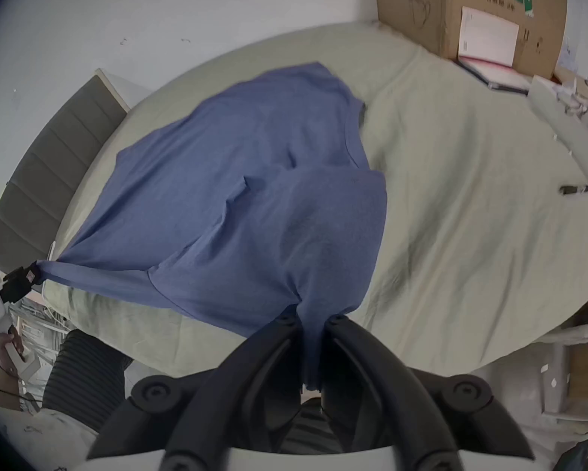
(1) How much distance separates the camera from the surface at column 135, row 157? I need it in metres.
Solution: 0.415 metres
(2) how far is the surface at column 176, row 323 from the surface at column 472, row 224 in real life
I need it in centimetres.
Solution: 34.8 centimetres
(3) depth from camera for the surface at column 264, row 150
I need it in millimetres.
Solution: 275 millimetres
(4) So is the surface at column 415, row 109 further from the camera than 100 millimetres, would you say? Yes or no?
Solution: Yes
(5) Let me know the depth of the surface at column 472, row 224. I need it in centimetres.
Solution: 16.5 centimetres
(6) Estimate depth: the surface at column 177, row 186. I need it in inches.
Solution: 12.1 inches
